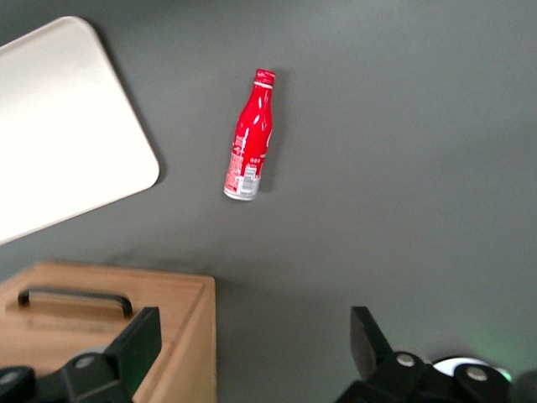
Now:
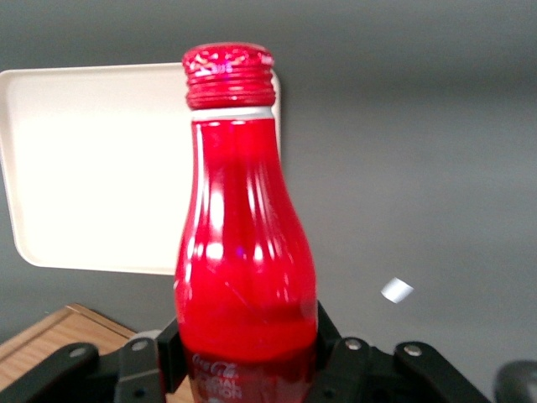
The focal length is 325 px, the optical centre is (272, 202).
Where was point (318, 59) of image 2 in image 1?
out of view
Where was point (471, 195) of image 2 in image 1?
[260, 55]
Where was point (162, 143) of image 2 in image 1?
[27, 113]
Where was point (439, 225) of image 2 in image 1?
[249, 88]
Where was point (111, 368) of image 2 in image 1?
on the gripper
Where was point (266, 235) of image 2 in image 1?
moved
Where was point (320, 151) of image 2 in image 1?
[141, 68]
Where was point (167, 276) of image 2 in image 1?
[85, 213]
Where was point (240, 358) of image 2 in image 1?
moved
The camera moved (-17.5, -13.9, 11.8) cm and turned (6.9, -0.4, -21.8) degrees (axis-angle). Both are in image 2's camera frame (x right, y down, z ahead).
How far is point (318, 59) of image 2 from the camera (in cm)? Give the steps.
Match in image 1: out of view, so can't triangulate
Depth ≈ 37.4 cm
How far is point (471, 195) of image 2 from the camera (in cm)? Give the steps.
Match in image 1: (260, 55)
Lens distortion: small
With the camera's turn undone = (260, 55) rotated by (-6.9, 0.4, 21.8) degrees = (309, 105)
Parallax in x = 309 - 471 = -162 px
Pixels from centre = 309 - 272 = 37 px
Depth = (focal length * move right - pixels from centre * move ahead) / parallax = (325 * (-17.5) - 37 * 11.8) / (-162) = (-5687.5 - 436.6) / (-162) = -6124.1 / (-162) = 37.8 cm
